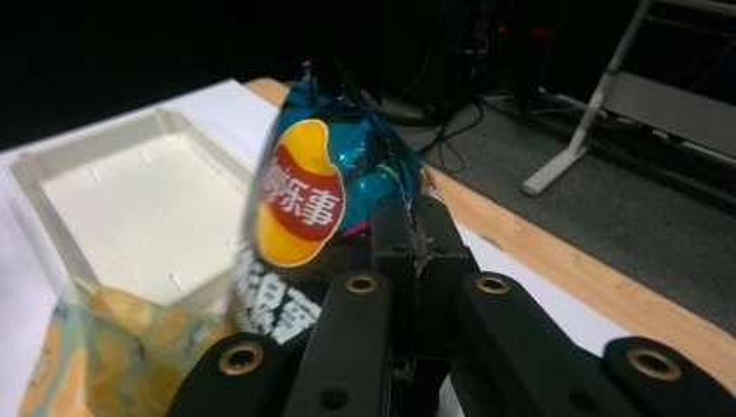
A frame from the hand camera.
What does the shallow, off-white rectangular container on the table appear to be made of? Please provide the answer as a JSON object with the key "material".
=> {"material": "plastic"}
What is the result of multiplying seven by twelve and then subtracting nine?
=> Seventy-five.
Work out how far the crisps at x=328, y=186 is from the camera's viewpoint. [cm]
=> 12.4 centimeters
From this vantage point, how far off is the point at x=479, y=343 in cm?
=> 6.4 centimeters
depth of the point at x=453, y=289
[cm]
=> 8.2 centimeters
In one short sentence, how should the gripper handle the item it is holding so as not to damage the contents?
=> It should grip the item gently by its edge and avoid squeezing the middle, as the contents may be crushed.
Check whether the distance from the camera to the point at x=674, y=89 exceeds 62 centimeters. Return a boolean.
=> true
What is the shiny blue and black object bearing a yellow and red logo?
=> A bag of crisps.
